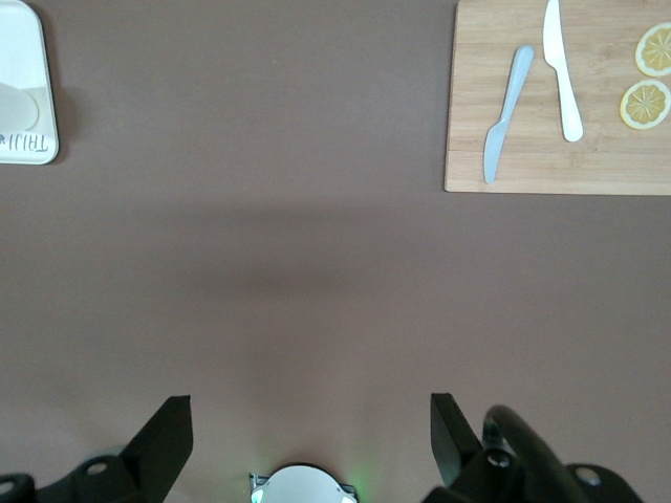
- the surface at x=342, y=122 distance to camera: 56.7 cm.
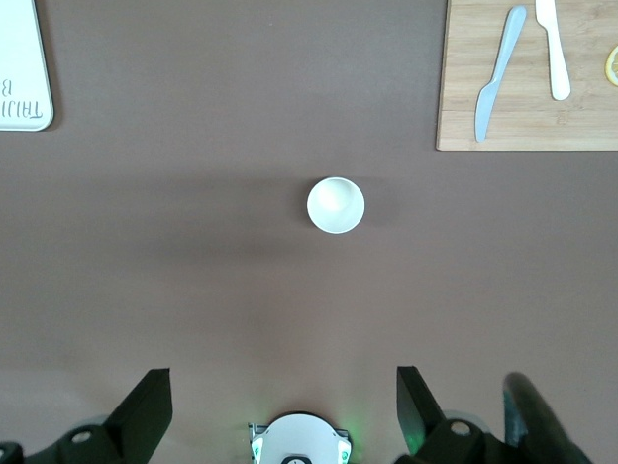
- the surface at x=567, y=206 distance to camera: 58.2 cm.
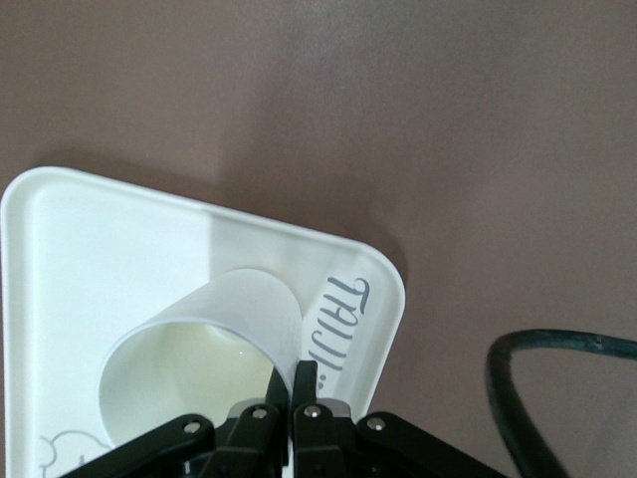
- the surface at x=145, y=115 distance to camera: 19.8 cm.
